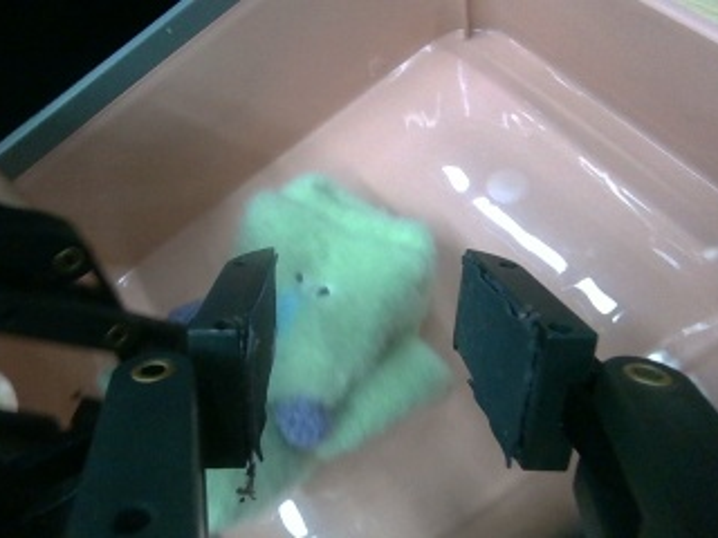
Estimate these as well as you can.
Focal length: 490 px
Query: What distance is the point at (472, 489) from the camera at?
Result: I'd say 167 mm.
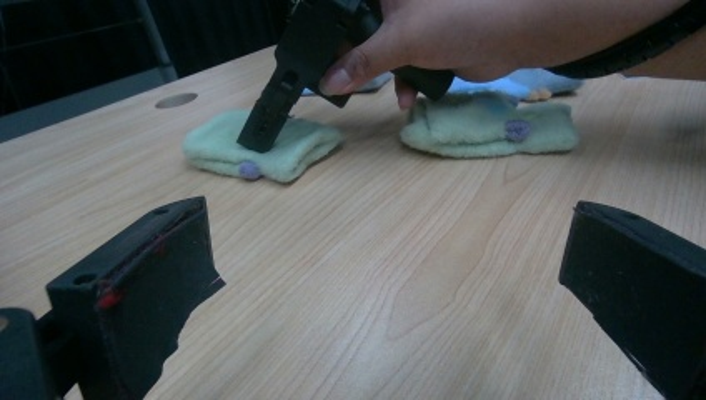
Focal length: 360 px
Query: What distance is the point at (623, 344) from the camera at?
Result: I'd say 74 mm.
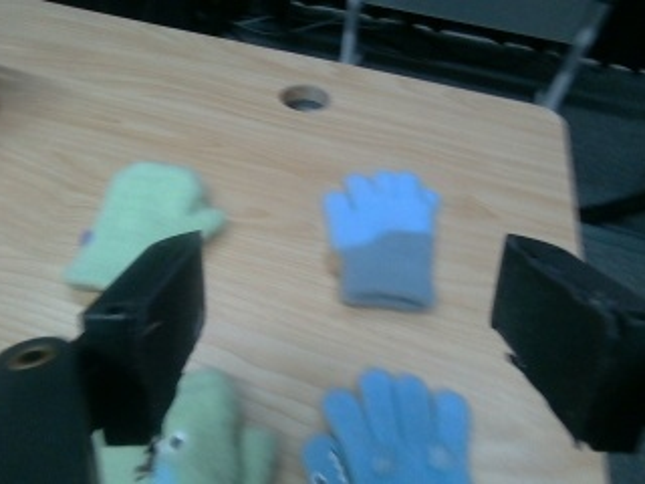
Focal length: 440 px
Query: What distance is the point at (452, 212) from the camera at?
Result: I'd say 340 mm.
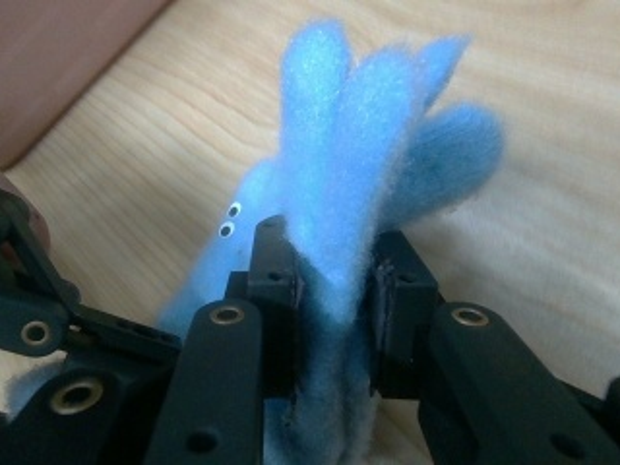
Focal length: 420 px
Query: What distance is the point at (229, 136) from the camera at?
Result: I'd say 176 mm.
